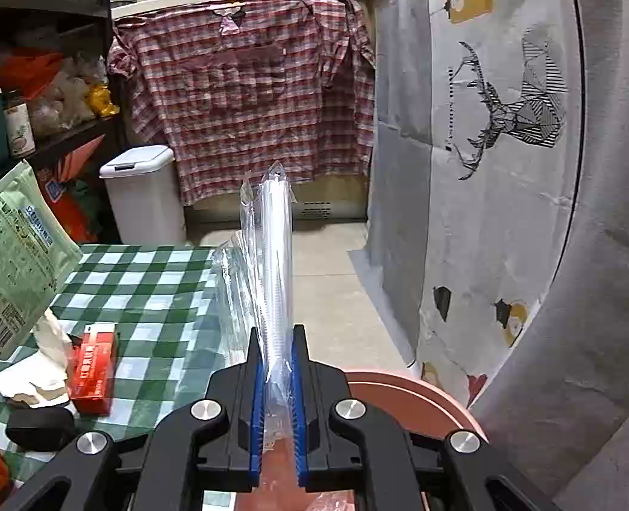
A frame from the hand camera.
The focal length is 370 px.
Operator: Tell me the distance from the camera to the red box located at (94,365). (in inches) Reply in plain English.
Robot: Around 11.8 in.
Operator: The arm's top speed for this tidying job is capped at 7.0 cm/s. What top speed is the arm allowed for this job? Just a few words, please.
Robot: 7.0 cm/s
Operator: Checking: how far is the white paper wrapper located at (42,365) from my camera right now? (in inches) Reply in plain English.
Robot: Depth: 12.3 in.
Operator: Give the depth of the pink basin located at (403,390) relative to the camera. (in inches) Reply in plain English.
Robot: About 14.9 in.
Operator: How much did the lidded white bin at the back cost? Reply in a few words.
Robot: Can't tell from the photo.
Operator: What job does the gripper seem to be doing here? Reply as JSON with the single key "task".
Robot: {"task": "dropping clear plastic packaging into a round reddish container"}
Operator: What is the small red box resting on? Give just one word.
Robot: Tablecloth
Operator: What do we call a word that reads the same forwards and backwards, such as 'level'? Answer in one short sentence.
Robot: It is called a palindrome.
